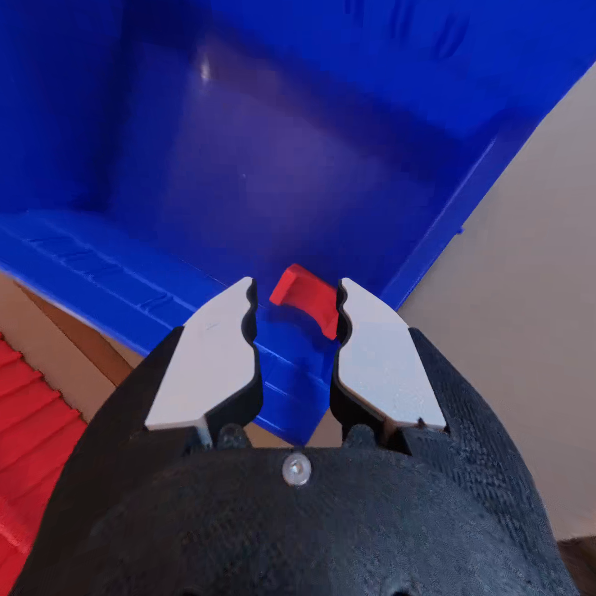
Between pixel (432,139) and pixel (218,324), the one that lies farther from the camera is pixel (432,139).
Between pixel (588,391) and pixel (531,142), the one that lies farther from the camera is pixel (588,391).
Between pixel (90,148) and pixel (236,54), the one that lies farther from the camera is pixel (90,148).
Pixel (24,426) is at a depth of 26.9 centimeters.
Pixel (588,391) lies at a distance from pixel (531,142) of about 19.4 centimeters.
